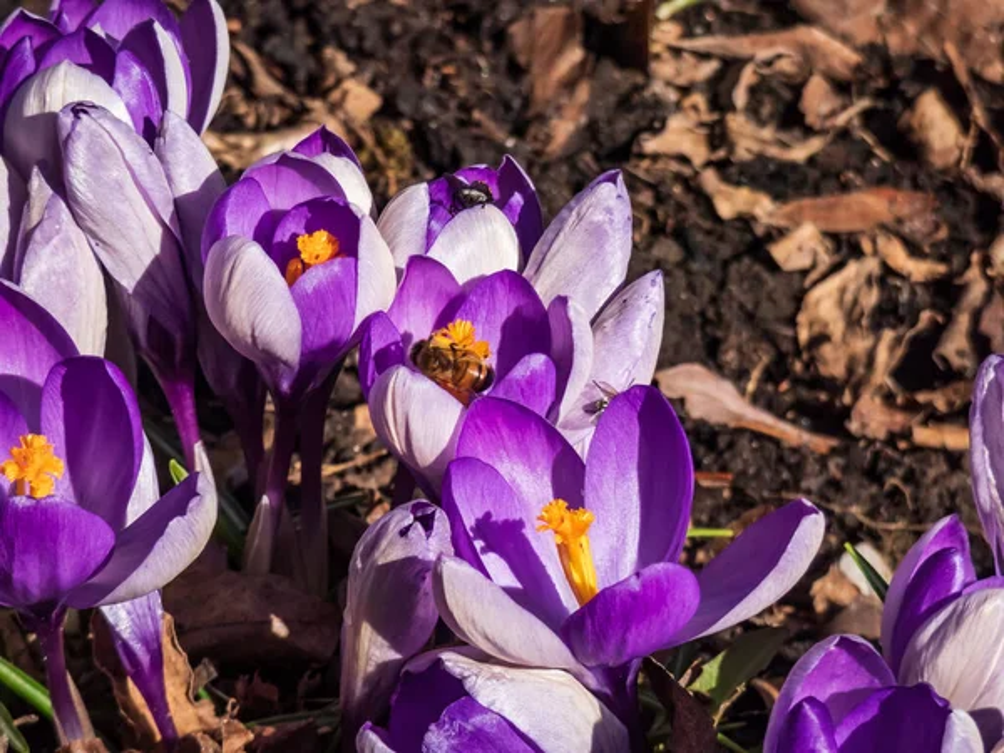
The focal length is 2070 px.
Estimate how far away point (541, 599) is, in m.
0.324
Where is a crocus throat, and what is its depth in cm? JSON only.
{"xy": [573, 546], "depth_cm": 31.5}
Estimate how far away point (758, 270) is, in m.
0.574
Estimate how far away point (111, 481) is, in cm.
32.6
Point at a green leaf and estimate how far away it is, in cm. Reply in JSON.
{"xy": [738, 665], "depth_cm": 40.3}
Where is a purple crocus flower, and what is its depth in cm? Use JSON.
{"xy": [297, 297], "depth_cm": 33.5}
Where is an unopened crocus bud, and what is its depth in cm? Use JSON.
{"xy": [389, 606], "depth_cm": 32.8}
